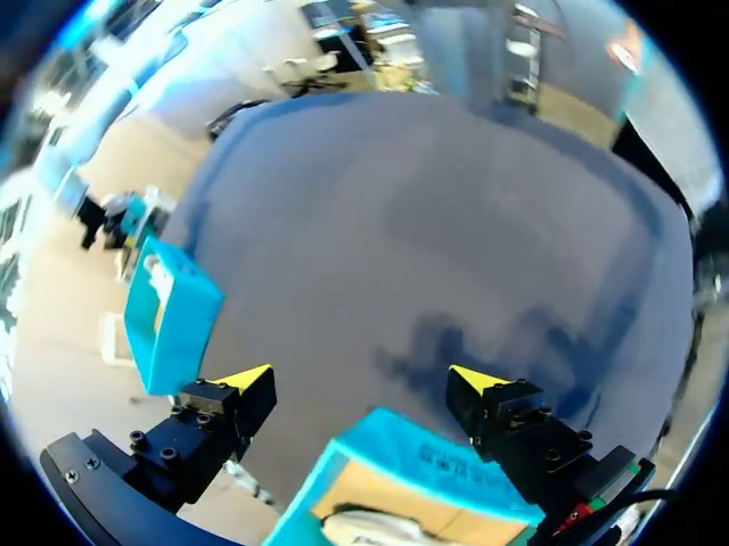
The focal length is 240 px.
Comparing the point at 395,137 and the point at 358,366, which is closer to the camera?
the point at 358,366

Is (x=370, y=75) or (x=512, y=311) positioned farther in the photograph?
(x=370, y=75)

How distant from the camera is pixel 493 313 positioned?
293 mm

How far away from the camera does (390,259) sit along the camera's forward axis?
0.368 m

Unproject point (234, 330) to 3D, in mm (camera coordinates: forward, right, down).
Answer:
(450, -270, 109)

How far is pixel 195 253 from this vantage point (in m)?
0.590

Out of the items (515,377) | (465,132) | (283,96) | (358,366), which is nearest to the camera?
(515,377)

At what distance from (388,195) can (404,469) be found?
39.7cm

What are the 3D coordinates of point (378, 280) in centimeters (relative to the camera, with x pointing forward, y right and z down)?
(36.6, 2.5, 0.2)

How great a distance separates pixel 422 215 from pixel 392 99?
0.361m

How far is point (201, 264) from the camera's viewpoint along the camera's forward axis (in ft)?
1.839

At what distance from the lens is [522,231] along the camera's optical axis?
11.93 inches

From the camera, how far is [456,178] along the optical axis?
364 mm

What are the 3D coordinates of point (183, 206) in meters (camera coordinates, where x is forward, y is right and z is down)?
(0.730, -0.703, -0.287)

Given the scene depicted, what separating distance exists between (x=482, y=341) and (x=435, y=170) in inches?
11.60

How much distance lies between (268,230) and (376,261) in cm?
26.0

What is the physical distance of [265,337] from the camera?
415 mm

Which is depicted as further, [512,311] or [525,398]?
[512,311]

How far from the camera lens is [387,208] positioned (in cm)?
39.4

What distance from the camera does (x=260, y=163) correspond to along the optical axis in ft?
1.908

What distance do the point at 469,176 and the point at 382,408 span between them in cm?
39.5

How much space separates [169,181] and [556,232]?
2.616 metres

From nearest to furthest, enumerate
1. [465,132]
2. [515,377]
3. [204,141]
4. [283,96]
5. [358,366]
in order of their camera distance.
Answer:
[515,377] → [358,366] → [465,132] → [204,141] → [283,96]
